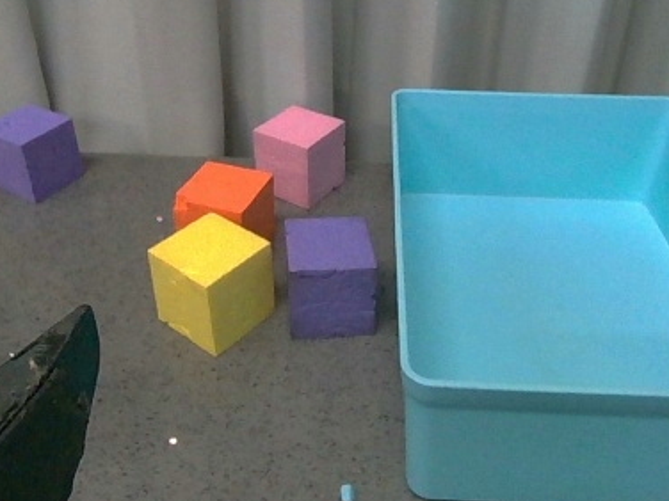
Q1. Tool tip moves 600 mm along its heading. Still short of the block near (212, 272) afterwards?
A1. no

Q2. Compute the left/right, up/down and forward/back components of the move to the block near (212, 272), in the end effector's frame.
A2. left by 75 mm, then down by 213 mm, then forward by 279 mm

